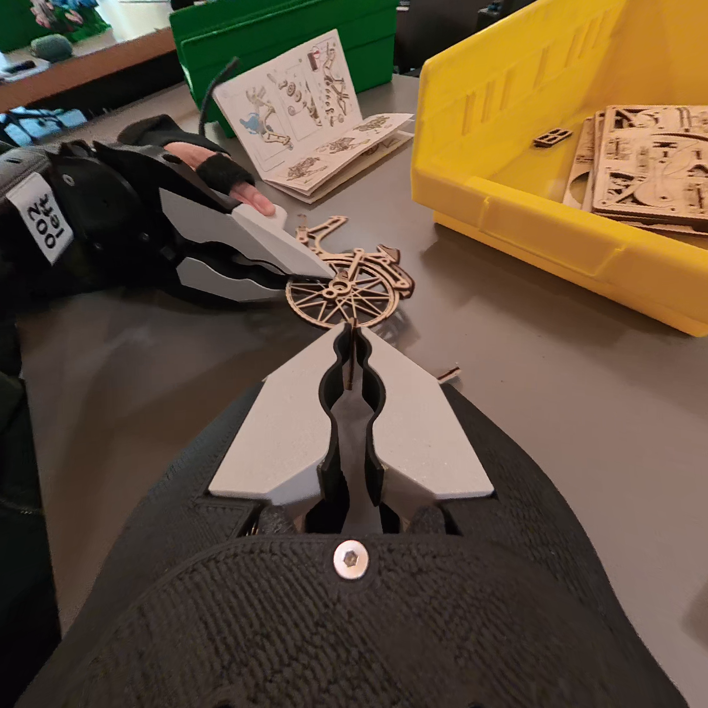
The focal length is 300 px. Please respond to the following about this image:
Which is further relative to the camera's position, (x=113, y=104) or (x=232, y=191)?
(x=113, y=104)

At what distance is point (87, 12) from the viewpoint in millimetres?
691

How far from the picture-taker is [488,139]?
0.245 m

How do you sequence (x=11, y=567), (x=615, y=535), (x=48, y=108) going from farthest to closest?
(x=48, y=108) → (x=11, y=567) → (x=615, y=535)

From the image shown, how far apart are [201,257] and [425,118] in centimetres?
17.0

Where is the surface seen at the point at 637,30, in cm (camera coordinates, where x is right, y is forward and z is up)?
(26.1, 27.4, 29.8)

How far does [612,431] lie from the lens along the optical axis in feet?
0.486

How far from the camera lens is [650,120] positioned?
0.834 feet

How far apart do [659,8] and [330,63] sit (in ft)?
1.003

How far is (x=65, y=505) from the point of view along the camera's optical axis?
169 millimetres

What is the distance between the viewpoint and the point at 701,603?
0.112m

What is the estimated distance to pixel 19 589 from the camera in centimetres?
18.5

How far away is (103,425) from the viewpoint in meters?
0.194

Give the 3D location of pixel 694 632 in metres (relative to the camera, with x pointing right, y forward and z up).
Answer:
(0.124, 0.108, -0.101)

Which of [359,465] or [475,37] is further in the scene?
[475,37]

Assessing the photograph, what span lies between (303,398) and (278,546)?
0.143ft

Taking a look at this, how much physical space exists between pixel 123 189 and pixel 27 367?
0.184m

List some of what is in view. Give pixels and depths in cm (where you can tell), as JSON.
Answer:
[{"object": "small wooden scrap", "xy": [448, 373], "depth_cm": 17.0}, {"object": "green bin", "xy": [283, 42]}, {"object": "grey table", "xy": [191, 364], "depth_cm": 21.1}, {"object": "open instruction booklet", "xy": [306, 126], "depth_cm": 34.9}, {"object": "yellow bin", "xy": [536, 237], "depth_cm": 17.6}]
